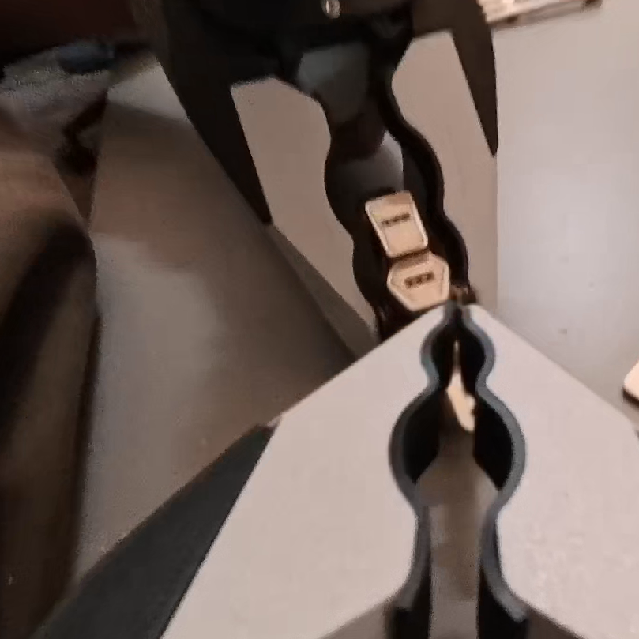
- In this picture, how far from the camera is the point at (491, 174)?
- 20.3 cm
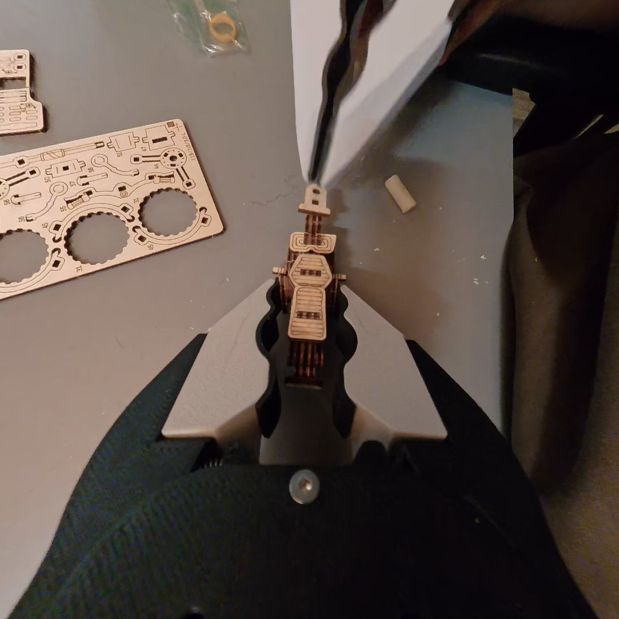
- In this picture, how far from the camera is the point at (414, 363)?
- 8.3 cm
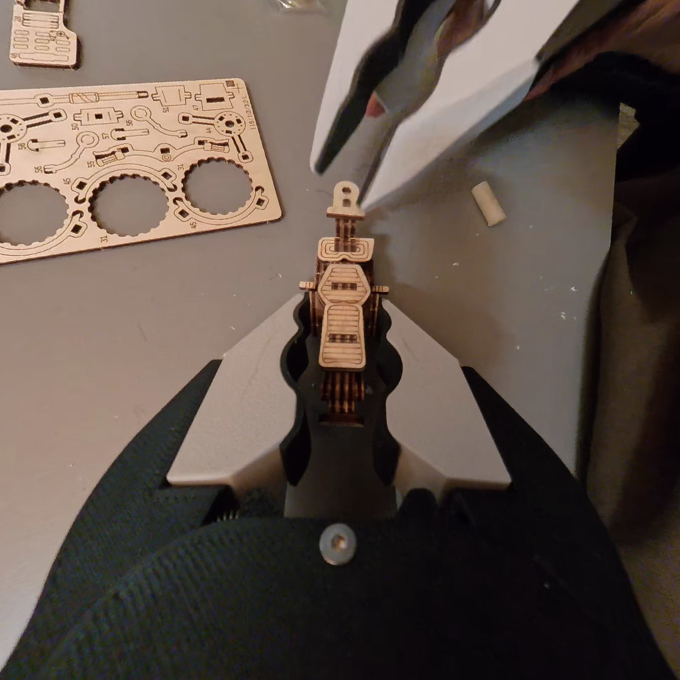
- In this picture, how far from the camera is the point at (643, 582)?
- 11.9 cm
